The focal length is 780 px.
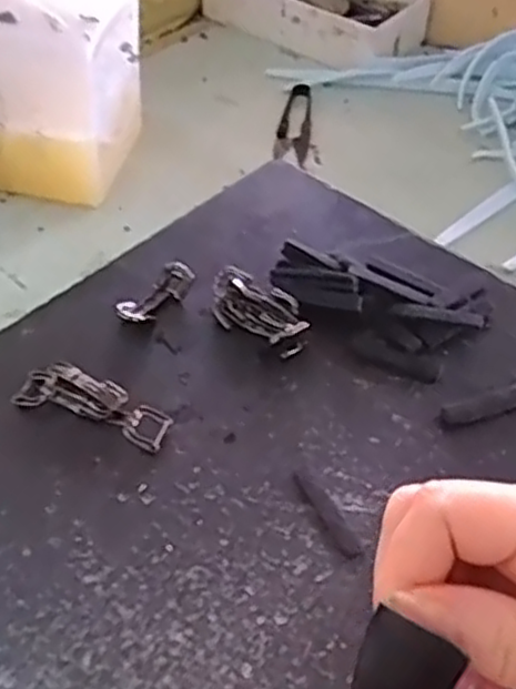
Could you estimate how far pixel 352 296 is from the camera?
1.337 ft

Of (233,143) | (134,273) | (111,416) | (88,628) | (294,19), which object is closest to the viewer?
(88,628)

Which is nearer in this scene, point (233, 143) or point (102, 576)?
point (102, 576)

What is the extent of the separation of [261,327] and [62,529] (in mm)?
141

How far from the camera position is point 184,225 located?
0.463 metres

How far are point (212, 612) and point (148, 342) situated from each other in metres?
0.147

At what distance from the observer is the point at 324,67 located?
0.650 metres

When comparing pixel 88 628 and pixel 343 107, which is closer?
pixel 88 628

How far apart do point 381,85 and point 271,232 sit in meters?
0.241

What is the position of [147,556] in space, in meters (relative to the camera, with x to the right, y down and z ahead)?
(-0.046, 0.087, 0.323)

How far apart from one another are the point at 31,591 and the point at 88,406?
88 millimetres

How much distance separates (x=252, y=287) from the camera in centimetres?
41.8

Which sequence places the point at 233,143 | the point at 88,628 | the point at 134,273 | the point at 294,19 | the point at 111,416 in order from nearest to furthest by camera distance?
the point at 88,628
the point at 111,416
the point at 134,273
the point at 233,143
the point at 294,19

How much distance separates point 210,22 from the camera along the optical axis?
71.7 cm

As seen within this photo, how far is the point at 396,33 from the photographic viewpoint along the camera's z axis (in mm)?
642

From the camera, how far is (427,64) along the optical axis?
64.5cm

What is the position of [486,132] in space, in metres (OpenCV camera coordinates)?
(0.177, -0.164, 0.592)

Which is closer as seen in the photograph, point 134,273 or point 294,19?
point 134,273

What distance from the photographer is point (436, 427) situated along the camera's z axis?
372mm

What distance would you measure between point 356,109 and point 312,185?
16.1 cm

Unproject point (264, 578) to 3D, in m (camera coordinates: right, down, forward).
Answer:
(0.003, 0.095, 0.318)

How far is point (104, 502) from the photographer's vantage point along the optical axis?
0.340 metres

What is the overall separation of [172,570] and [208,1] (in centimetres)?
56.6
